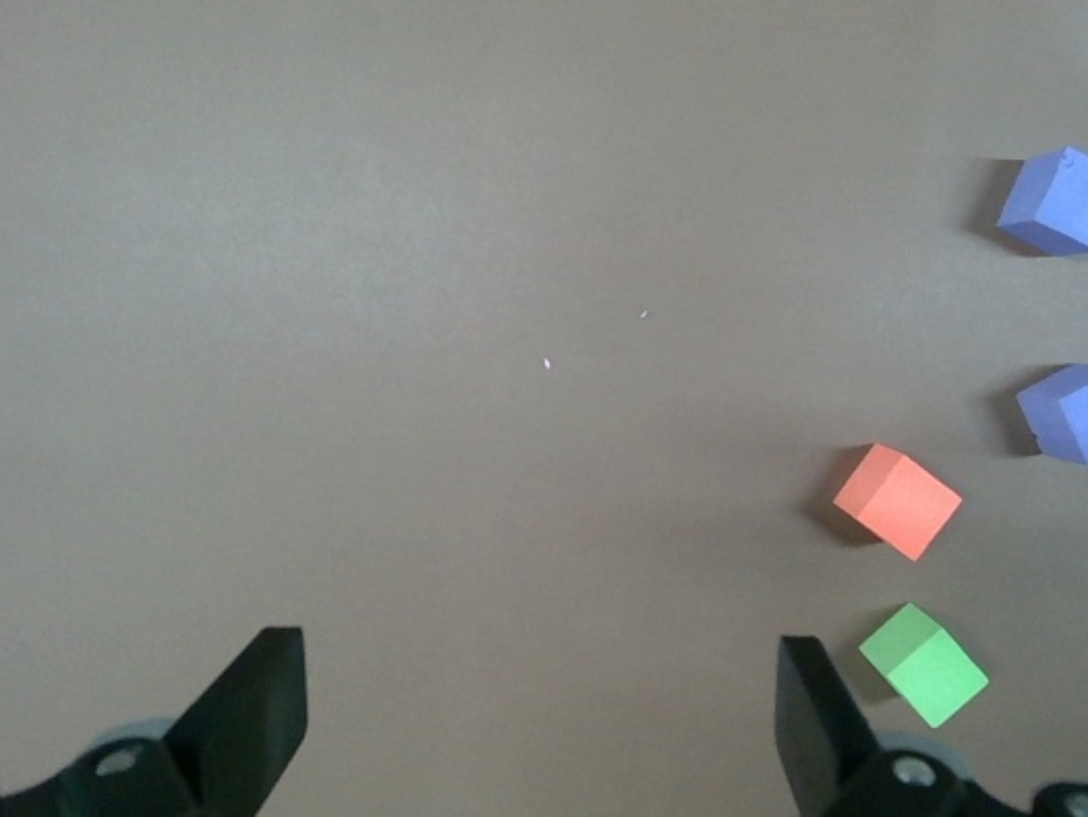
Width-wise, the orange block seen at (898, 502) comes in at 8.4 centimetres.
